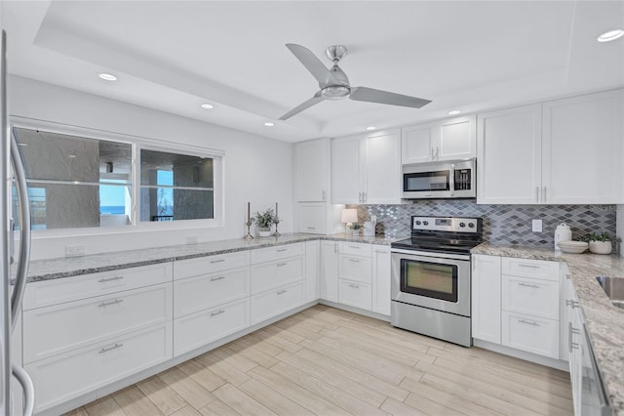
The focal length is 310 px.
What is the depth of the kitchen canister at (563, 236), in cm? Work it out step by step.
Edges: (558, 224), (559, 250)
Physical span ≈ 23.6 cm
Span in the image = √((559 − 558)² + (250 − 224)²) = 26 px
Distance from the camera = focal length × physical span ÷ span in the image = 310 × 23.6 ÷ 26 = 281.4 cm
